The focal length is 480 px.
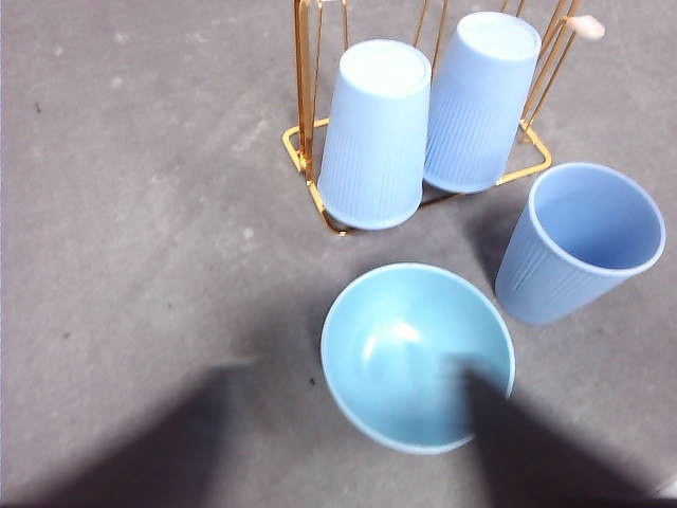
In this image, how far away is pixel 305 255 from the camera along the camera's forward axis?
39.9cm

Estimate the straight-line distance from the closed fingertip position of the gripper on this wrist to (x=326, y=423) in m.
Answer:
0.226

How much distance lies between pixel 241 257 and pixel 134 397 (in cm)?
12.9

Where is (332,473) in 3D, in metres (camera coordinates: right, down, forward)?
(-0.009, 0.143, 0.315)

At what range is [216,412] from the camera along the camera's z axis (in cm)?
9.2

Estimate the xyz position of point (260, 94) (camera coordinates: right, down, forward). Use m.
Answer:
(-0.088, -0.165, 0.496)

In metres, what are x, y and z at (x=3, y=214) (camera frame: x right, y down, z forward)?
(-0.287, -0.034, 0.404)

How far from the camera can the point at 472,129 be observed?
1.123 feet

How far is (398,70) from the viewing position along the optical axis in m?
0.292

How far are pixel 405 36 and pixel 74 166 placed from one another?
381 millimetres

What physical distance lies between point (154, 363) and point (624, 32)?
638mm

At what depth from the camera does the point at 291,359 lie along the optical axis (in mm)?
353

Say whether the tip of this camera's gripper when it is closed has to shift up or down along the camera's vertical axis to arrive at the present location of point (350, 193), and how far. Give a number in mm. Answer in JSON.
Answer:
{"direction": "up", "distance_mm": 73}

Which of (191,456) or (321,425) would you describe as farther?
(321,425)

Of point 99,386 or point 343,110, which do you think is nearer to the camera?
point 343,110

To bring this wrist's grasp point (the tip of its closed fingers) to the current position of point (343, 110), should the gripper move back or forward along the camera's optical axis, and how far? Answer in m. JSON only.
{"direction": "forward", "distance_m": 0.177}

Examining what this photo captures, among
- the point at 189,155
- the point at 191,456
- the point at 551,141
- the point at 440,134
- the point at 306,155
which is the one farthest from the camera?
the point at 551,141

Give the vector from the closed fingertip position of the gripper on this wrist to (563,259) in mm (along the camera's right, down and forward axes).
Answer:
(134, -26, 178)

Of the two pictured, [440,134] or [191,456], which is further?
[440,134]

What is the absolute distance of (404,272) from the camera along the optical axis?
33.2cm

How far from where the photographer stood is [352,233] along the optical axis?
41.3 cm

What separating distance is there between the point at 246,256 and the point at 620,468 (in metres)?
0.311

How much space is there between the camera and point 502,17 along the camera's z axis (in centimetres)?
33.1

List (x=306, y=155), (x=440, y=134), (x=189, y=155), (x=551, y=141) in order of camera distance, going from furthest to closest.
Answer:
(x=551, y=141) > (x=189, y=155) > (x=306, y=155) > (x=440, y=134)

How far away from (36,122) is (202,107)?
0.508ft

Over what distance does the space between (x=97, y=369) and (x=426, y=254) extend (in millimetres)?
265

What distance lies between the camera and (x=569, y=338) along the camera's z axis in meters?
0.375
